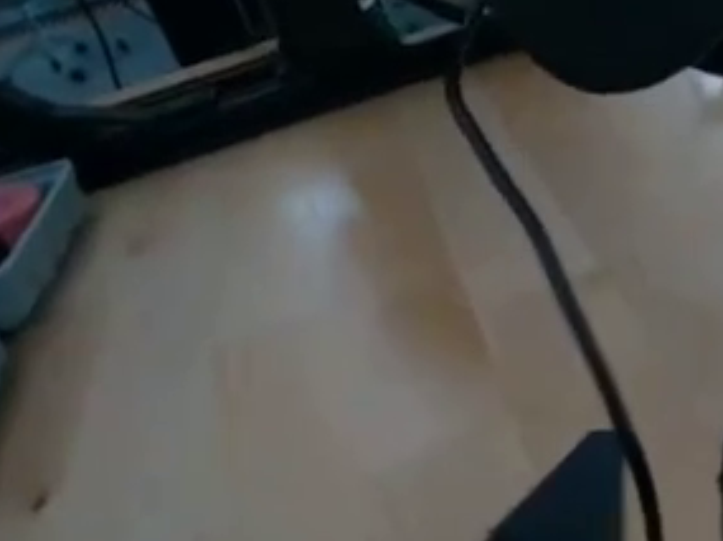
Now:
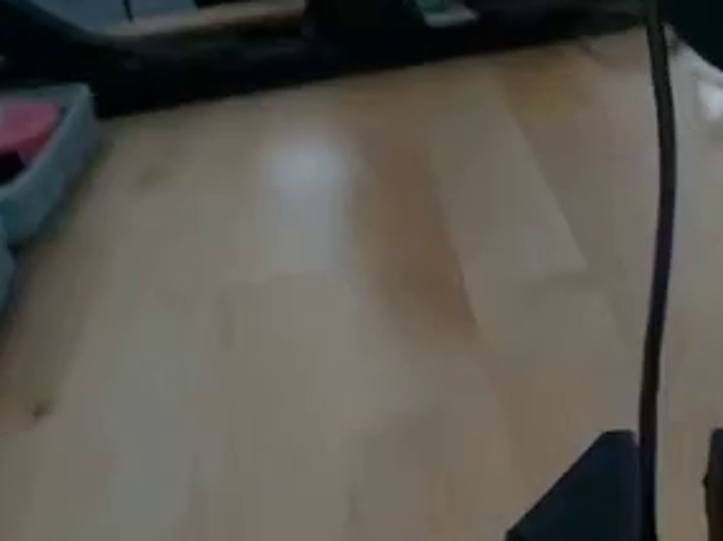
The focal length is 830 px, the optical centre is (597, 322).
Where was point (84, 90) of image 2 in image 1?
[66, 165]
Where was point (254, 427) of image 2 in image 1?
[263, 489]
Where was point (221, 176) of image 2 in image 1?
[212, 230]
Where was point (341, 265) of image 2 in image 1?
[340, 303]
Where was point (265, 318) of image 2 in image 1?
[266, 371]
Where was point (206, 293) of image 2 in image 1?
[204, 352]
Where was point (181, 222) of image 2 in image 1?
[174, 283]
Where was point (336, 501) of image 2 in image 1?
out of view
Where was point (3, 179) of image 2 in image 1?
out of view
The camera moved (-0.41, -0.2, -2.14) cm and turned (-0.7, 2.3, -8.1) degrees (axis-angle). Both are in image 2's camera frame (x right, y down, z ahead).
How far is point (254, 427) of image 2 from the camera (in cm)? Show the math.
Match in image 1: (263, 489)
Lens distortion: small
Corrected for the turn = (263, 489) rotated by (0.7, -2.3, 8.1) degrees = (204, 430)
Shift in x = 204 - 254 = -50 px
Pixels from centre = 204 - 597 = -393 px
Depth = (focal length * move right - pixels from centre * move ahead) / shift = (830 * (-0.41) - (-393) * (-2.14)) / (-50) = (-340.3 - 841.02) / (-50) = -1181.32 / (-50) = 23.6 cm
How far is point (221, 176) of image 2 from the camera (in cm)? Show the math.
Match in image 1: (212, 230)
Lens distortion: small
Corrected for the turn = (212, 230) rotated by (0.7, -2.3, 8.1) degrees = (188, 161)
Shift in x = 188 - 221 = -33 px
Pixels from centre = 188 - 597 = -409 px
Depth = (focal length * move right - pixels from centre * move ahead) / shift = (830 * (-0.41) - (-409) * (-2.14)) / (-33) = (-340.3 - 875.26) / (-33) = -1215.56 / (-33) = 36.8 cm
